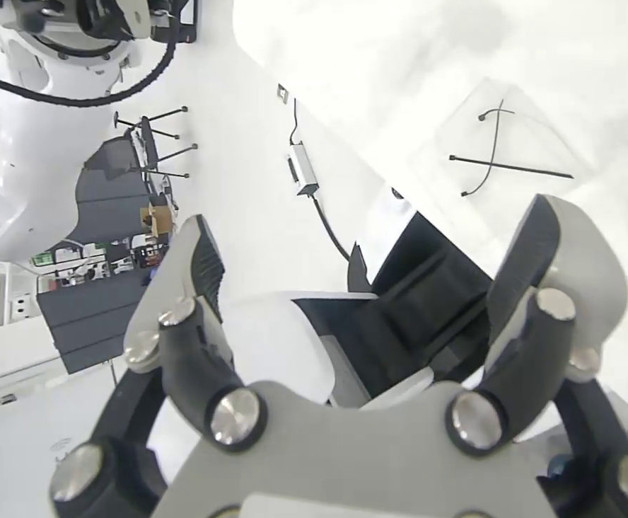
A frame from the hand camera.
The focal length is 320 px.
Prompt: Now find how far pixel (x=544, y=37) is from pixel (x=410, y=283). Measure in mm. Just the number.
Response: 601

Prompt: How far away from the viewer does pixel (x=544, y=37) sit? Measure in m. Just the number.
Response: 0.170

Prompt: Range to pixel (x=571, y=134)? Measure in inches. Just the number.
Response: 7.0

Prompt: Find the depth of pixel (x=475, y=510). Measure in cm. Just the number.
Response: 5.5

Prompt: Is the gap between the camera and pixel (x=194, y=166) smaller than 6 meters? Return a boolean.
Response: true

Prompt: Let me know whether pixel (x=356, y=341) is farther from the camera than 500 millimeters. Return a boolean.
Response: true

